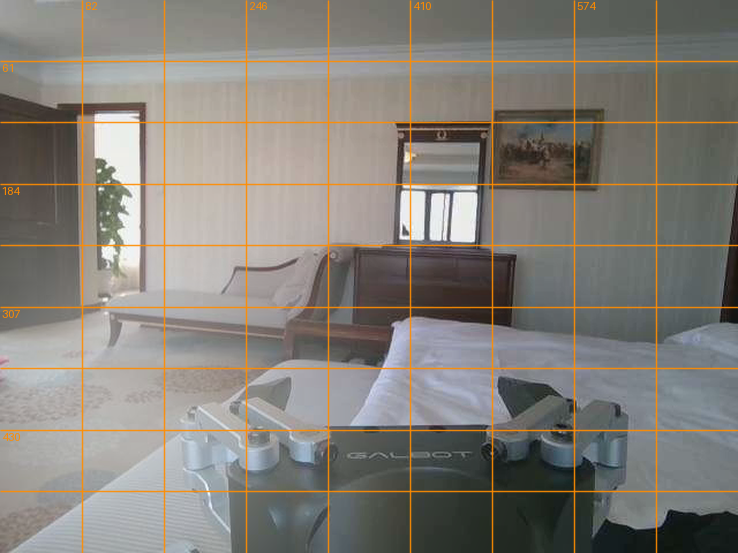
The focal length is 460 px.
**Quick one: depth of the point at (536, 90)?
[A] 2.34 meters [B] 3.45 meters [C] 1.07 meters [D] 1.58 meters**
[B] 3.45 meters

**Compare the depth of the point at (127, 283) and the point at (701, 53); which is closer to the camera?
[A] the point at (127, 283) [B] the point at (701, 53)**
[B] the point at (701, 53)

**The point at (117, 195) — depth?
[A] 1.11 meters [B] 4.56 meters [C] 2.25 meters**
[B] 4.56 meters

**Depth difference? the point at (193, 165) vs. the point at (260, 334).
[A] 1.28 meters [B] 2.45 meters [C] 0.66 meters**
[C] 0.66 meters

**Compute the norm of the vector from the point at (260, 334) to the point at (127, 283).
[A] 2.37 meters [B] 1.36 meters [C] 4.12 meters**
[A] 2.37 meters

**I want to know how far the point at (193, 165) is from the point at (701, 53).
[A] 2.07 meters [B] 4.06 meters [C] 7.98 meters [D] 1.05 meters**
[B] 4.06 meters

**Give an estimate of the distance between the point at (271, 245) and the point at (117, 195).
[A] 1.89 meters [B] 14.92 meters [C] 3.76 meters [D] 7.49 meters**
[A] 1.89 meters

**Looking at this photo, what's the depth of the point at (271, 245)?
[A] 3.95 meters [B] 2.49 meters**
[A] 3.95 meters

